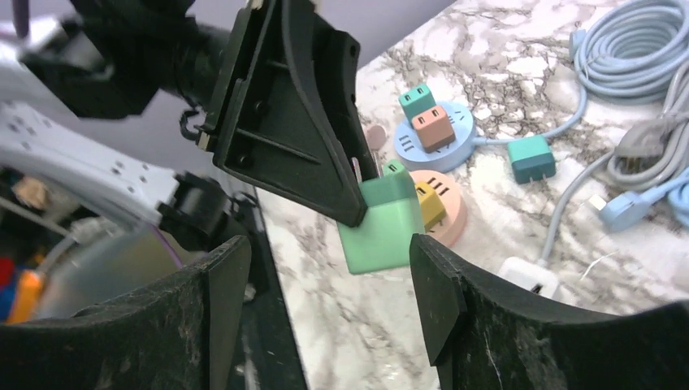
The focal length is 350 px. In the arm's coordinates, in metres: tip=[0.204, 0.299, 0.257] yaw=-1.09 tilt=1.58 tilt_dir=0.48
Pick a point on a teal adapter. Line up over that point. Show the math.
Teal adapter: at (376, 241)
Where the gripper would land: (363, 276)
Error right in the picture ≈ 0.011 m
Error up in the picture ≈ 0.012 m
Picture right, in the arm's axes = (cos(yaw), sin(yaw)) = (cos(-1.09), sin(-1.09)) = (0.462, -0.887)
Picture up, in the arm's axes = (-sin(yaw), cos(yaw)) = (0.887, 0.462)
Move = error right * picture right + error up * picture up = 0.011 * (0.462, -0.887) + 0.012 * (0.887, 0.462) = (0.016, -0.004) m
Goal = tip + move = (0.204, 0.299) + (0.016, -0.004) = (0.220, 0.295) m
Distance to move = sqrt(0.016^2 + (-0.004)^2) = 0.016 m
Lined up already (within 0.02 m)? 0.016 < 0.02, so yes
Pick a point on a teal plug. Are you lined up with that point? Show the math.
Teal plug: at (532, 158)
Where the gripper would land: (363, 276)
Error right in the picture ≈ 0.133 m
Error up in the picture ≈ 0.191 m
Picture right, in the arm's axes = (cos(yaw), sin(yaw)) = (cos(-1.09), sin(-1.09)) = (0.462, -0.887)
Picture up, in the arm's axes = (-sin(yaw), cos(yaw)) = (0.887, 0.462)
Move = error right * picture right + error up * picture up = 0.133 * (0.462, -0.887) + 0.191 * (0.887, 0.462) = (0.231, -0.030) m
Goal = tip + move = (0.204, 0.299) + (0.231, -0.030) = (0.435, 0.269) m
Distance to move = sqrt(0.231^2 + (-0.030)^2) = 0.233 m
Lined up (within 0.02 m)? 0.233 >= 0.02, so no
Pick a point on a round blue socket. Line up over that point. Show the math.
Round blue socket: at (448, 158)
Where the gripper would land: (363, 276)
Error right in the picture ≈ 0.049 m
Error up in the picture ≈ 0.236 m
Picture right, in the arm's axes = (cos(yaw), sin(yaw)) = (cos(-1.09), sin(-1.09)) = (0.462, -0.887)
Picture up, in the arm's axes = (-sin(yaw), cos(yaw)) = (0.887, 0.462)
Move = error right * picture right + error up * picture up = 0.049 * (0.462, -0.887) + 0.236 * (0.887, 0.462) = (0.232, 0.066) m
Goal = tip + move = (0.204, 0.299) + (0.232, 0.066) = (0.436, 0.365) m
Distance to move = sqrt(0.232^2 + 0.066^2) = 0.241 m
Lined up already (within 0.02 m)? 0.241 >= 0.02, so no
